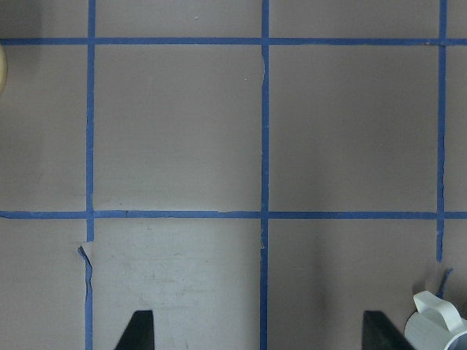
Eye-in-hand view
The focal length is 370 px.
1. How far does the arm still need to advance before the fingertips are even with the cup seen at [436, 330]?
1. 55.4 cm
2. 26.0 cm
2
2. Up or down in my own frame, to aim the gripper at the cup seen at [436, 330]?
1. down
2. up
1
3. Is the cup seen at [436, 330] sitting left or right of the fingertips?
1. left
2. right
2
